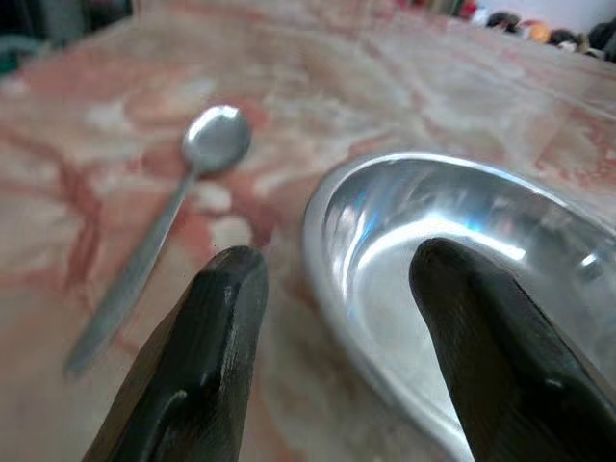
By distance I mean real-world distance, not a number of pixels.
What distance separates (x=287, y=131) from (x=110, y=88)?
0.428 feet

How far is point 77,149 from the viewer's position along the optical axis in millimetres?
218

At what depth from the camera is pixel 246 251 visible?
0.096m

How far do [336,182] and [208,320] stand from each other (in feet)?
0.379

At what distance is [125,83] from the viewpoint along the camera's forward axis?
287 mm

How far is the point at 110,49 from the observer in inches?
12.84

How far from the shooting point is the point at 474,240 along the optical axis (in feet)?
0.669

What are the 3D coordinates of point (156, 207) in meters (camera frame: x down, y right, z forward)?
(-0.013, -0.079, 0.197)

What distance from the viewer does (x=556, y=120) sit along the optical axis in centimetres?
43.5

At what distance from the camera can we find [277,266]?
18.3cm

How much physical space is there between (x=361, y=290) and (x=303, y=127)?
0.158 meters

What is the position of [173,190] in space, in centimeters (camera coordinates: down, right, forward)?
(-2.3, -7.4, 20.9)

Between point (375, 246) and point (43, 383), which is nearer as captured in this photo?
point (43, 383)

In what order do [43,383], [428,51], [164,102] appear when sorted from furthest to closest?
1. [428,51]
2. [164,102]
3. [43,383]

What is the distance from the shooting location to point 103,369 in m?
0.133

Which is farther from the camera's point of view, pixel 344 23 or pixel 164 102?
pixel 344 23

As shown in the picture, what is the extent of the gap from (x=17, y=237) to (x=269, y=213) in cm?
11.4

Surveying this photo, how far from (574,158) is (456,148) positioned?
0.440ft

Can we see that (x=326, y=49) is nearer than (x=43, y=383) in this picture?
No

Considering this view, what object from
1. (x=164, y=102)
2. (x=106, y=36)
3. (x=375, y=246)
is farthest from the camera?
(x=106, y=36)

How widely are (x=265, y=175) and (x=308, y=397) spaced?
13.6 centimetres

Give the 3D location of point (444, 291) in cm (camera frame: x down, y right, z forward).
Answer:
(1.3, 3.0, 8.6)

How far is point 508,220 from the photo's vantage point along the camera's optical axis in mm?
203
